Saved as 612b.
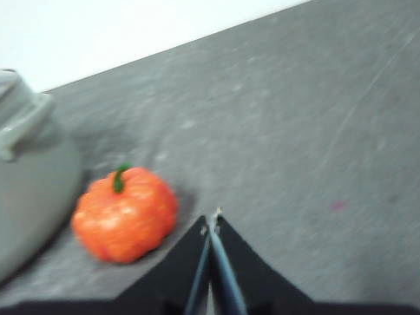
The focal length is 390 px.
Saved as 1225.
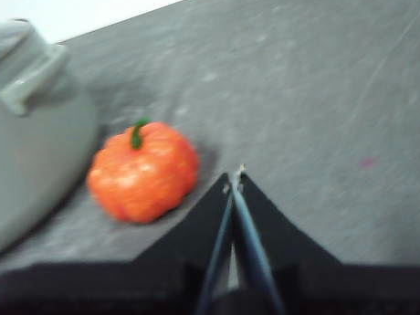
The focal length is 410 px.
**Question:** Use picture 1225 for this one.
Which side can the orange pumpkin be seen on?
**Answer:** left

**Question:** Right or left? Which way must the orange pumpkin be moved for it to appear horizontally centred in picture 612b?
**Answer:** right

